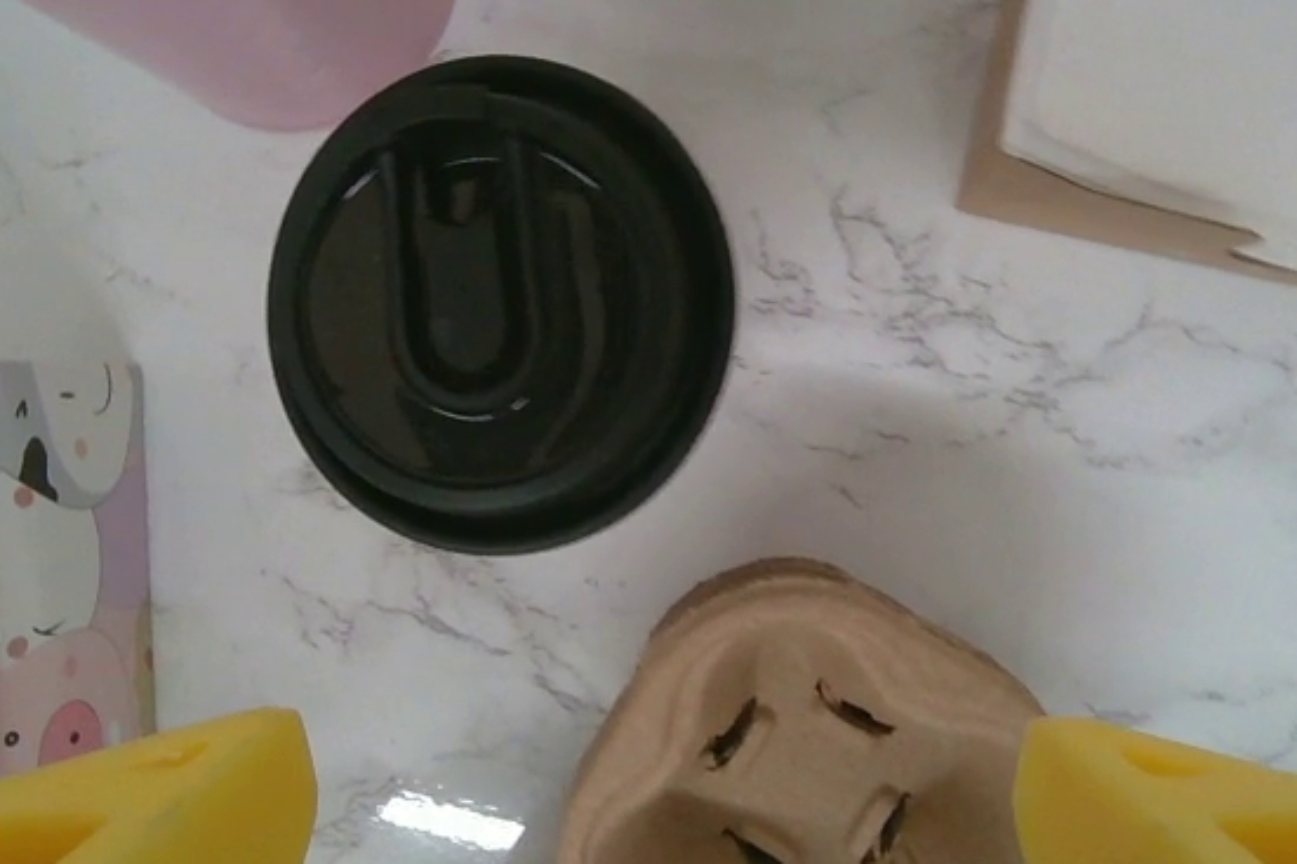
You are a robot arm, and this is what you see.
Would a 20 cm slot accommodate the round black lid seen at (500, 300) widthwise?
yep
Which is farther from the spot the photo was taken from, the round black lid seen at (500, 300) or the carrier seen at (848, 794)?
The carrier, it's more distant.
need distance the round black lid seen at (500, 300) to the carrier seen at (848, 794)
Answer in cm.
I'd say 16.1 cm.
